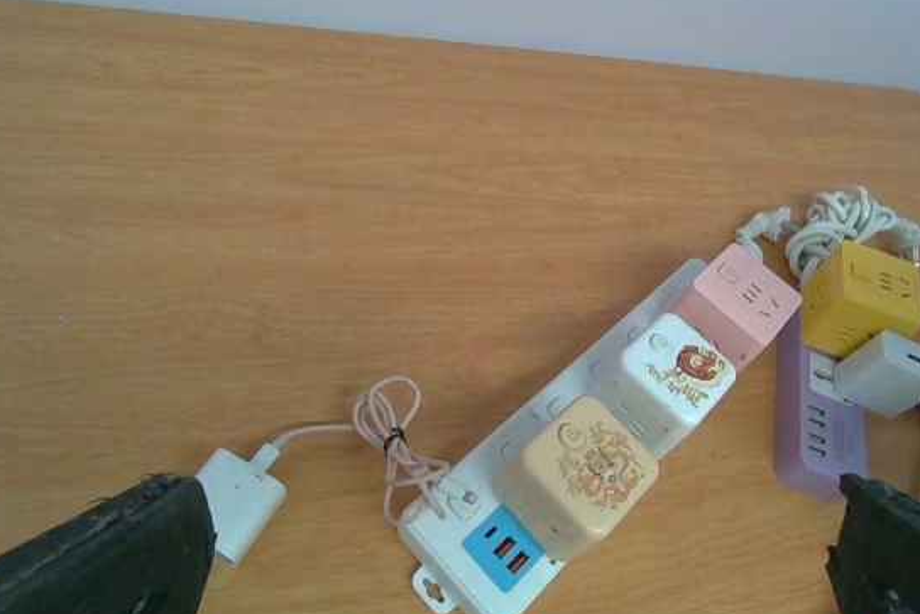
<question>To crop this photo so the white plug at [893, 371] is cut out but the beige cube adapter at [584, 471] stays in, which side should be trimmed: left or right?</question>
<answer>right</answer>
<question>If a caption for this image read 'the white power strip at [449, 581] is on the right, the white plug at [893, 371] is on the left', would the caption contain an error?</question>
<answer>yes</answer>
